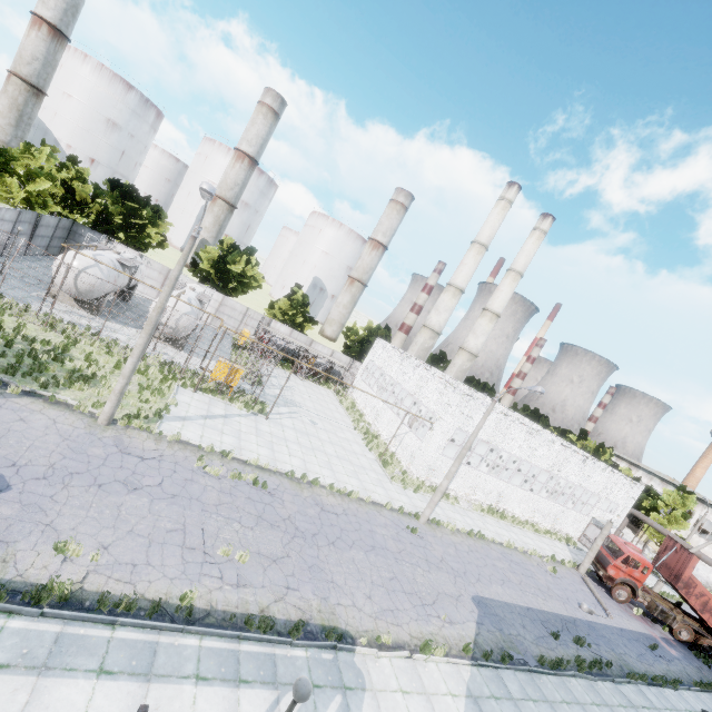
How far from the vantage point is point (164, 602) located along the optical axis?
9.27 m

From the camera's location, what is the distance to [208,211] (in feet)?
256

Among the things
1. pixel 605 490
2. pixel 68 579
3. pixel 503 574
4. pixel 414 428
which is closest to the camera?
pixel 68 579

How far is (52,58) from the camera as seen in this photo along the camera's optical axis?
65.7 m

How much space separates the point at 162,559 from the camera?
10.4 metres

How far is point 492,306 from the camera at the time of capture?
48531 mm

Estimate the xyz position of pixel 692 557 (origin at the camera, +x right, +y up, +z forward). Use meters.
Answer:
(23.28, -13.97, 24.62)

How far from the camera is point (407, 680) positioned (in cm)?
1086

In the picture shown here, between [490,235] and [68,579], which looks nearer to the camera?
[68,579]

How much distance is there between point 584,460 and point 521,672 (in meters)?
24.2

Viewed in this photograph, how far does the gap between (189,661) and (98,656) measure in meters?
1.91

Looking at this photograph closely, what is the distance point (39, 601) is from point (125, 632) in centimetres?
194

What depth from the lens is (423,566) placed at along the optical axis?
17.1m

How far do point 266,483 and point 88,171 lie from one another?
39177mm

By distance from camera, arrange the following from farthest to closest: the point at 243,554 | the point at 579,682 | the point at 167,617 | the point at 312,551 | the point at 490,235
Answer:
the point at 490,235 → the point at 579,682 → the point at 312,551 → the point at 243,554 → the point at 167,617

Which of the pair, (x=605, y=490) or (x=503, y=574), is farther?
(x=605, y=490)

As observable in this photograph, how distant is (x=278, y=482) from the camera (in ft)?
56.5

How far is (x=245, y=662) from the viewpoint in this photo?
8.93 m

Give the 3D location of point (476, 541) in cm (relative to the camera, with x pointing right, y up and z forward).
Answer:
(782, -1200, 2306)

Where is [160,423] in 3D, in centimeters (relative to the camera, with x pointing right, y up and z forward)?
(-926, -319, 1689)

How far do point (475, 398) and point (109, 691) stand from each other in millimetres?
24684

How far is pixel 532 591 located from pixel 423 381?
16338 millimetres

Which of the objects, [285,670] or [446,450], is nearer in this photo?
[285,670]
